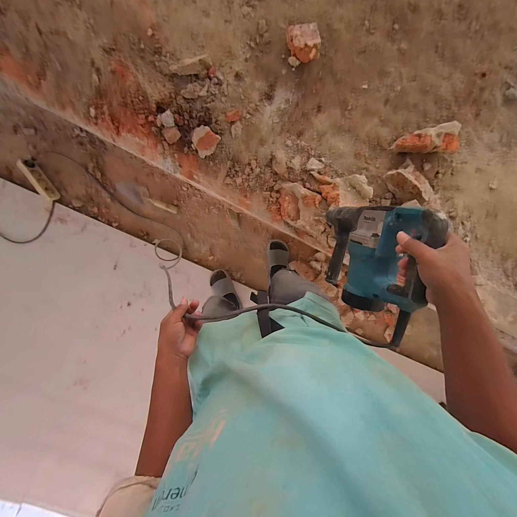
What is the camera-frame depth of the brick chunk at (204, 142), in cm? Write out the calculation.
Edges: (192, 131), (215, 150)
Physical span across the line of sight ≈ 10.8 cm
Apparent span = √((215 − 192)² + (150 − 131)²) = 30 px
Focal length ≈ 230 px
Depth = focal length × physical span ÷ apparent span = 230 × 10.8 ÷ 30 = 82.8 cm
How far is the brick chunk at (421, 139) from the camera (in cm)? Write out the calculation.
Edges: (390, 146), (459, 146)
Physical span across the line of sight ≈ 25.7 cm
Apparent span = 459 − 390 = 69 px
Depth = focal length × physical span ÷ apparent span = 230 × 25.7 ÷ 69 = 85.7 cm
